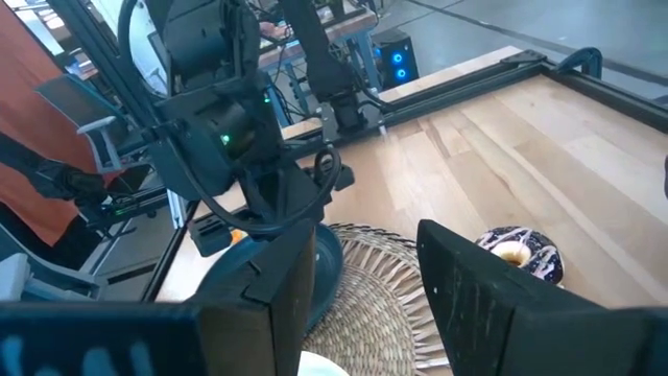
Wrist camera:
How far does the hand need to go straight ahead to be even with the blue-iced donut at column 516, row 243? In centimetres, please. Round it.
19
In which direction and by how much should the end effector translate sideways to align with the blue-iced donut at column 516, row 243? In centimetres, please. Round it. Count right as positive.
16
